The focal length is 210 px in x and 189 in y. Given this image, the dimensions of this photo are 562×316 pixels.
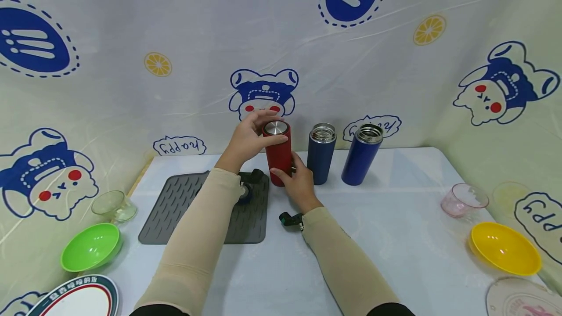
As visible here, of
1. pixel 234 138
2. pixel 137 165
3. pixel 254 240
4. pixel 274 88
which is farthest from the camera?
pixel 137 165

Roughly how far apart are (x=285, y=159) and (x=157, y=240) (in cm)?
38.9

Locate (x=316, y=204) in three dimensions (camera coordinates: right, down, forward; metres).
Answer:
(0.079, 0.121, 0.480)

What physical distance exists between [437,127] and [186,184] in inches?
31.99

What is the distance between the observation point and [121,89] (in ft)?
1.659

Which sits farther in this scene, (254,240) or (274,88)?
(274,88)

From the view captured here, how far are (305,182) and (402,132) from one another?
0.389 meters

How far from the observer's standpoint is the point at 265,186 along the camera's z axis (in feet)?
2.000

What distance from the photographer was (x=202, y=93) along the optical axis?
1.799 ft

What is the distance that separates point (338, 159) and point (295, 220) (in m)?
0.289

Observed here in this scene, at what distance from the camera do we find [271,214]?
0.547 metres

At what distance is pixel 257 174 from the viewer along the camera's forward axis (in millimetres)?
465

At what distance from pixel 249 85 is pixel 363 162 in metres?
0.371

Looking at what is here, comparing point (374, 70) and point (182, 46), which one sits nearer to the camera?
point (182, 46)

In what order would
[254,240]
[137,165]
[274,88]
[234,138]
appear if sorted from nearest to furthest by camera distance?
[234,138] → [254,240] → [274,88] → [137,165]

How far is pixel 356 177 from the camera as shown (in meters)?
0.579

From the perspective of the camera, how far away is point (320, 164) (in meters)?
0.541

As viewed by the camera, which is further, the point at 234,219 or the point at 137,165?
the point at 137,165

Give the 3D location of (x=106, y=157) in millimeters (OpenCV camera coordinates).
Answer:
(-498, -1, 581)

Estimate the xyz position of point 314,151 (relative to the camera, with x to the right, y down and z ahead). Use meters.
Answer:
(0.081, -0.016, 0.520)

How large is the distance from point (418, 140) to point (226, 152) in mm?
625

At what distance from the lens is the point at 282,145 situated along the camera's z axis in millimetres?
501

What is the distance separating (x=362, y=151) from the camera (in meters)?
0.508
